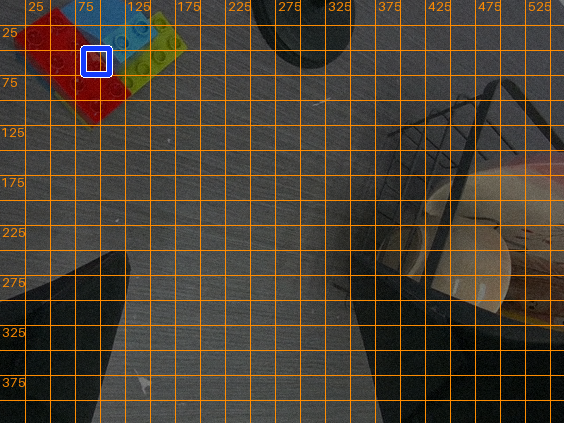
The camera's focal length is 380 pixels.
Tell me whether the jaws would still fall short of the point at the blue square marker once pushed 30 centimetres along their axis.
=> nope
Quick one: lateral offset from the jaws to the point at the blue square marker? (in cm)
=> 8.7 centimetres to the left.
